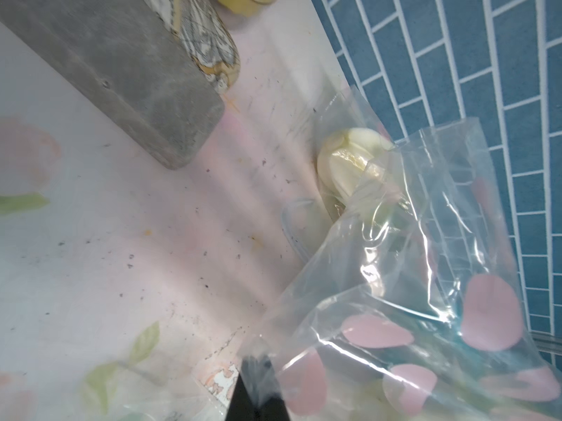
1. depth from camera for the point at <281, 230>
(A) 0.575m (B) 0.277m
B
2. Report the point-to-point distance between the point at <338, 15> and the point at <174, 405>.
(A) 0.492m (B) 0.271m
A
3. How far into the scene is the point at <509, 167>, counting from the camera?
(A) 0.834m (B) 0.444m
B
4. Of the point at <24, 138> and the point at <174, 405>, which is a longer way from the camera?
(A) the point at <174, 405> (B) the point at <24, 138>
A
